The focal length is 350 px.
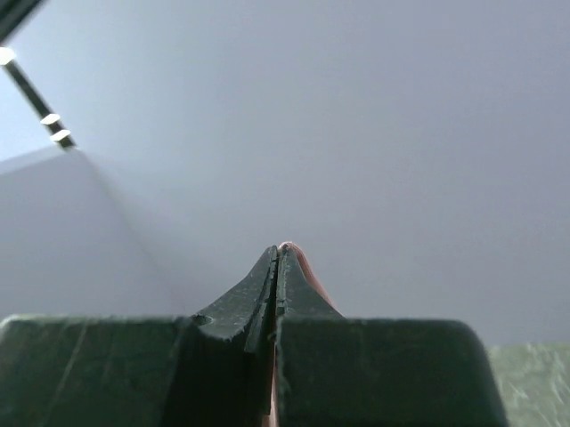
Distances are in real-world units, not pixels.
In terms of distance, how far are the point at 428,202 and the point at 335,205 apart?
212 mm

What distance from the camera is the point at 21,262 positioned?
842mm

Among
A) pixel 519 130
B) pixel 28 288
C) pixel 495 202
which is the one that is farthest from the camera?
pixel 28 288

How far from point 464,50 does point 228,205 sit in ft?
2.134

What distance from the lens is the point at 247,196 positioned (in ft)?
3.033

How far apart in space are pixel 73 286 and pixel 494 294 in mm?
1063

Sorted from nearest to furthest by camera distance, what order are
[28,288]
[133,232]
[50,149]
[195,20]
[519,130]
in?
1. [519,130]
2. [195,20]
3. [28,288]
4. [50,149]
5. [133,232]

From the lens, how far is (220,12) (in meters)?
0.746

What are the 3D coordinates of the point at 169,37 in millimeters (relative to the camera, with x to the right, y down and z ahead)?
(-286, -408, 810)

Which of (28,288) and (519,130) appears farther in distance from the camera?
(28,288)

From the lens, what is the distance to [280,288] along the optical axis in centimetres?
9.7

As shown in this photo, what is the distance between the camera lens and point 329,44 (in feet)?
2.294

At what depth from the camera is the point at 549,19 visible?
0.571 m

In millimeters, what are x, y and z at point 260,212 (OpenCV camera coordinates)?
(-84, 0, 932)

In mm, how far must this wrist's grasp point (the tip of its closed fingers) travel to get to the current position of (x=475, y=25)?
659

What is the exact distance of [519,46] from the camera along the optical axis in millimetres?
598

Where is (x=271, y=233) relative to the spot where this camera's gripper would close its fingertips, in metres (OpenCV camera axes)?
(-0.052, 0.039, 0.800)

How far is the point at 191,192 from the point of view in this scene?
0.985m

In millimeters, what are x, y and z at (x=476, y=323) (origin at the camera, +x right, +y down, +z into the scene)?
(452, 272, 849)

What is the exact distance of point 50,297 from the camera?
87.4 centimetres

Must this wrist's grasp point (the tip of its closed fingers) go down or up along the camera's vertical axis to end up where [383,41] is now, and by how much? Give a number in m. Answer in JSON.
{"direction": "up", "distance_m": 0.345}

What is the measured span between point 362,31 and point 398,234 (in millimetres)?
444

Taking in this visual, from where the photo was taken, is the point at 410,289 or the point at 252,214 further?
the point at 252,214

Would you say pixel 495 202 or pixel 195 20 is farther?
pixel 195 20

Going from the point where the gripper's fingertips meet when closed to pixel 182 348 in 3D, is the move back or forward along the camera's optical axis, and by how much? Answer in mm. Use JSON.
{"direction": "back", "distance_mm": 115}

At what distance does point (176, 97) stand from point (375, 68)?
1.603 feet

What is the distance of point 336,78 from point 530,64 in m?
0.346
